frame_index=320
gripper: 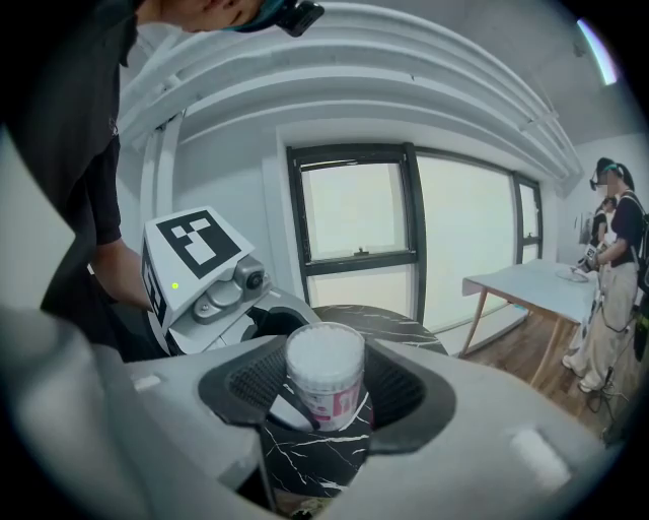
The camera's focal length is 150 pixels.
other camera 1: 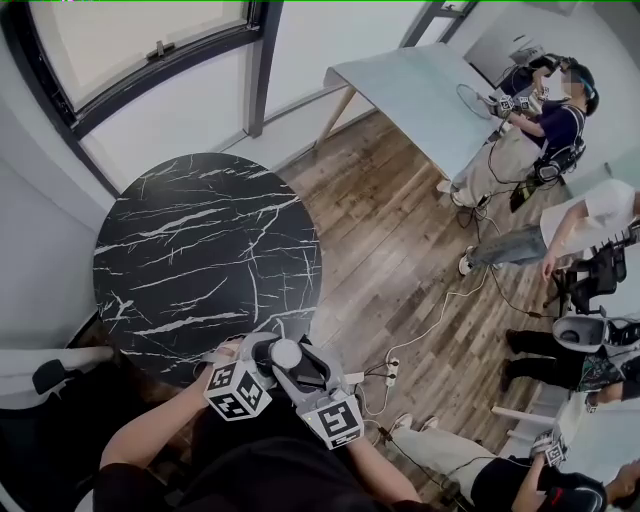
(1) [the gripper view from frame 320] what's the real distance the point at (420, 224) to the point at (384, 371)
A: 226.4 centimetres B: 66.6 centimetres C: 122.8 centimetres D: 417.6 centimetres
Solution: C
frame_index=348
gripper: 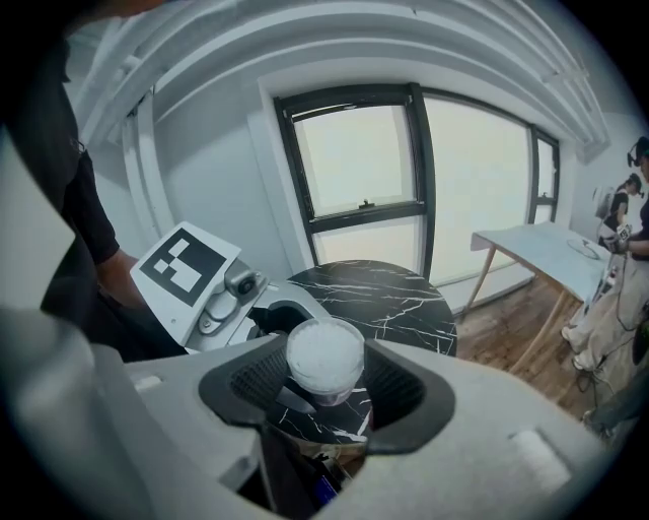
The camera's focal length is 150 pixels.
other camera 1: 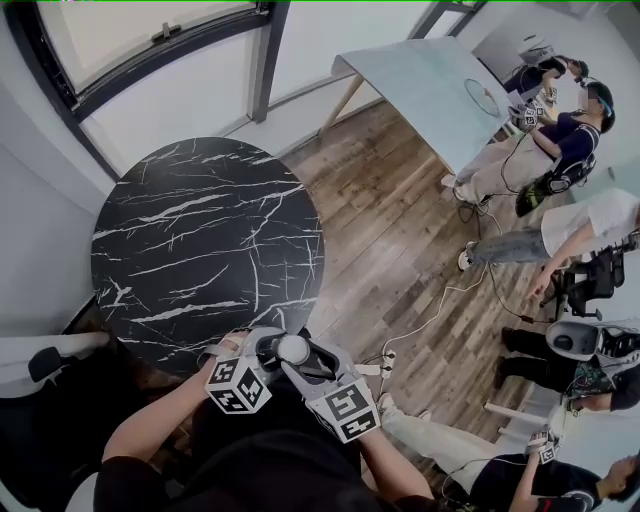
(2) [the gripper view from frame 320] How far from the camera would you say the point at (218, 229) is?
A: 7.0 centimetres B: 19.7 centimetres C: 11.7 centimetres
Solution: C
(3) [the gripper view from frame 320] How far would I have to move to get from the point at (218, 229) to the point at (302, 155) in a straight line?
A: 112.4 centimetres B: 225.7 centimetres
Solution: A
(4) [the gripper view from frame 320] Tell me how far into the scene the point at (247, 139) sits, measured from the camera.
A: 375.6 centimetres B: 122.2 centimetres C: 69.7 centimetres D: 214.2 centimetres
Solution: C
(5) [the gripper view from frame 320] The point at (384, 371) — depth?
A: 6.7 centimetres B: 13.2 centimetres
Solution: A
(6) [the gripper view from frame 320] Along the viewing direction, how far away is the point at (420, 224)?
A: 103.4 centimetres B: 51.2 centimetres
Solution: A
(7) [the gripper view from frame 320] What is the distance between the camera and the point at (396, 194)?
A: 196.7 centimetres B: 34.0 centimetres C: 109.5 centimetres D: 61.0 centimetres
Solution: C
